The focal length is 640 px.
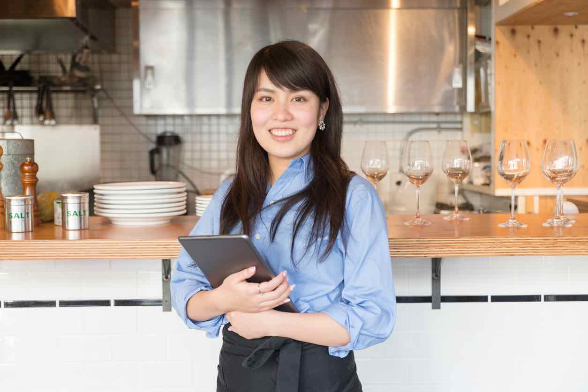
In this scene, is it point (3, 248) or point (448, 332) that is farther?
point (448, 332)

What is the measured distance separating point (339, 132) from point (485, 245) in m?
0.50

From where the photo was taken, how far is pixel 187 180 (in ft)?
13.9

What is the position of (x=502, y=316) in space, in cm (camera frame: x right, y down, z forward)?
(63, 36, 192)

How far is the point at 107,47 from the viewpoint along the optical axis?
4.02 metres

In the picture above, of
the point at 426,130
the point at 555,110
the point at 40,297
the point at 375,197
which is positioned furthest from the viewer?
the point at 426,130

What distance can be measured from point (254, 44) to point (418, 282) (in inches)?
88.3

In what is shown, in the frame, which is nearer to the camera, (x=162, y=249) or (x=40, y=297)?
(x=162, y=249)

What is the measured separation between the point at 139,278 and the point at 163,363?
26 cm

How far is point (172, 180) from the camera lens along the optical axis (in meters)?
4.13

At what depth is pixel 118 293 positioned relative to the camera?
1894 mm

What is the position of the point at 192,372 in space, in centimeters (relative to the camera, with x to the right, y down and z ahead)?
(-30, 53, 191)

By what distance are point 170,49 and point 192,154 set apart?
29.9 inches

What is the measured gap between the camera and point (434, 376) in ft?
6.31

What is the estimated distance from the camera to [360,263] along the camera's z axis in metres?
1.16

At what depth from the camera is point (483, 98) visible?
11.9 feet

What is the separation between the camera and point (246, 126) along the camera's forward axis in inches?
53.2

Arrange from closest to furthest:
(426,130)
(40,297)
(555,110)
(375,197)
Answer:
(375,197)
(40,297)
(555,110)
(426,130)

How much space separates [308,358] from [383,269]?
0.24 metres

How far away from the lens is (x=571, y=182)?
3.34m

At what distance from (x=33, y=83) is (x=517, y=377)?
346 cm

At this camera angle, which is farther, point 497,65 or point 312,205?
point 497,65

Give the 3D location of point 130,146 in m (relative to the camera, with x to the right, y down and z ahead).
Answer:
(-1.09, -0.33, 4.29)
